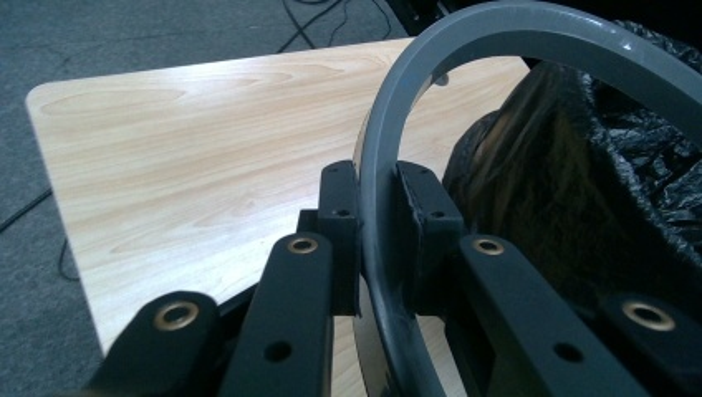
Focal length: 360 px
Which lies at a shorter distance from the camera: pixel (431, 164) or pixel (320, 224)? Closer: pixel (320, 224)
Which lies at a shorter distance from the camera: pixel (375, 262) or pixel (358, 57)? Closer: pixel (375, 262)
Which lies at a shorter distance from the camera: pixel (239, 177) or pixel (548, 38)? Closer: pixel (548, 38)
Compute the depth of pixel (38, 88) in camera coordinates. That's 0.369 m.
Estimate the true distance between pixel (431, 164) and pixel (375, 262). Just about 0.447 m.
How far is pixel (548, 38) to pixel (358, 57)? I'd say 0.432 m.
